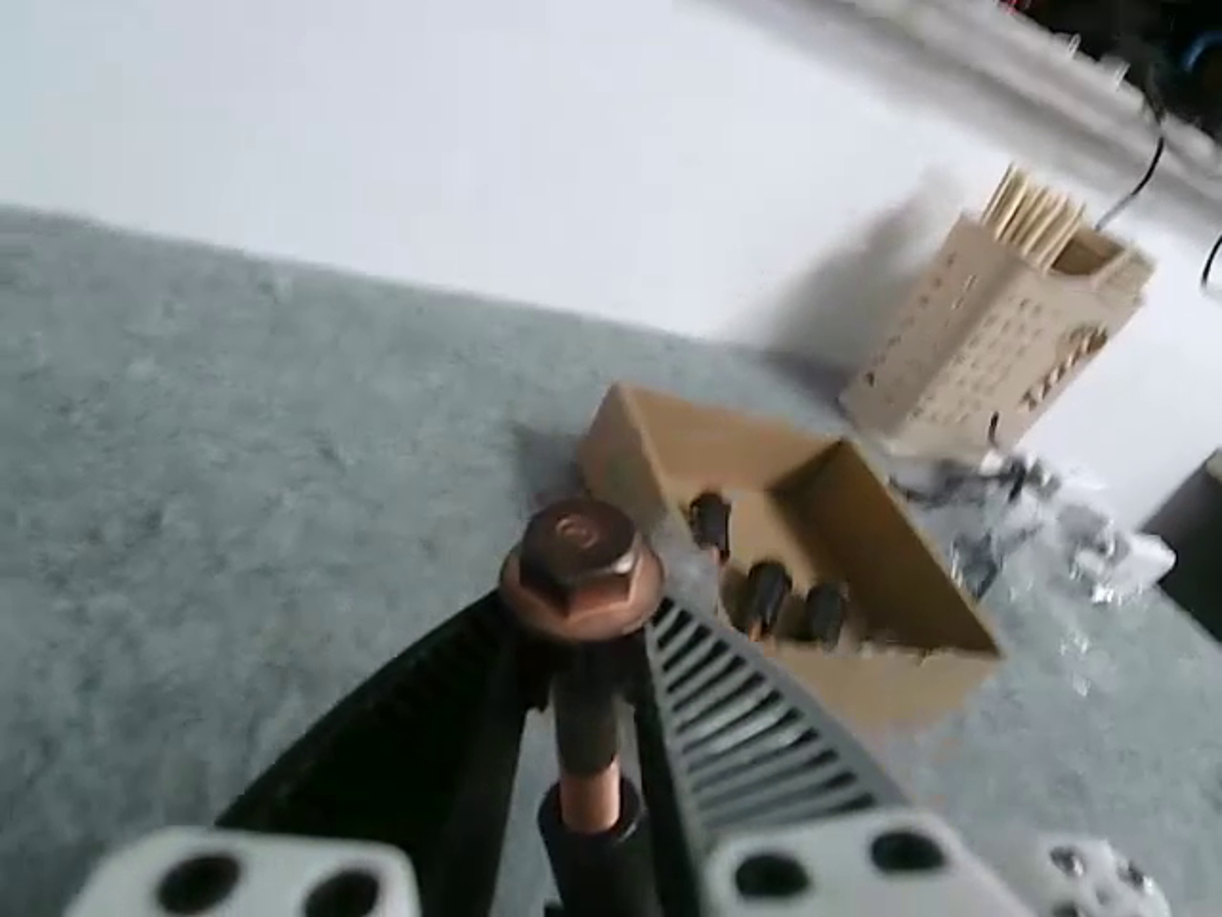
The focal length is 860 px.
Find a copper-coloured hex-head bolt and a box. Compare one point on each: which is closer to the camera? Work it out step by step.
Copper-coloured hex-head bolt: at (583, 574), depth: about 11.4 cm
Box: at (808, 497), depth: about 46.8 cm
Comparison: 11.4 < 46.8
Closer to the camera: copper-coloured hex-head bolt
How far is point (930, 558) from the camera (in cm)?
39.9
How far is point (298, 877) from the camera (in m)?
0.07
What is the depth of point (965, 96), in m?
0.58
